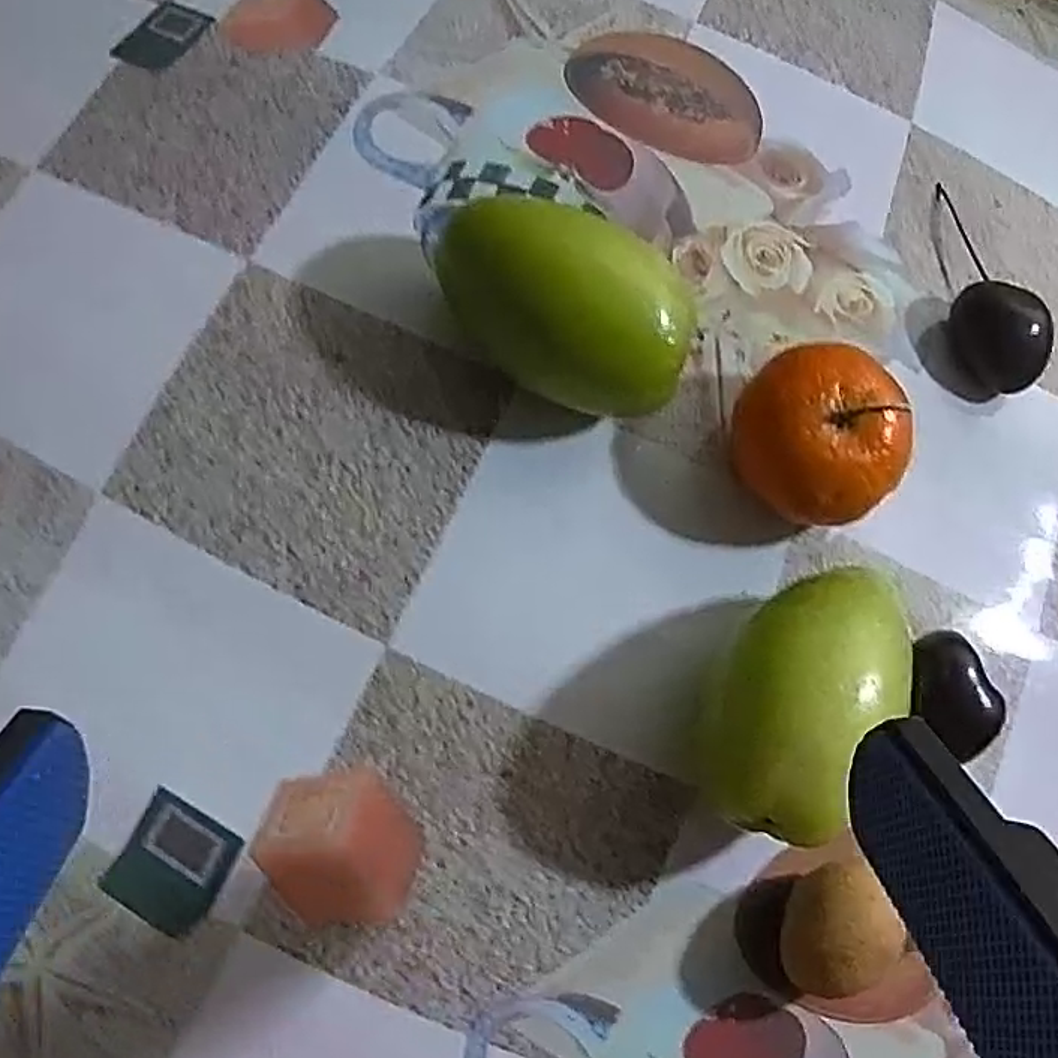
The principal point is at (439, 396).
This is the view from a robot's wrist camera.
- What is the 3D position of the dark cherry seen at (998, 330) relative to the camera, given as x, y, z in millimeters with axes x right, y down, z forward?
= (125, -28, 187)
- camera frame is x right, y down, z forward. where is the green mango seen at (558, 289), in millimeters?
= (18, -29, 166)
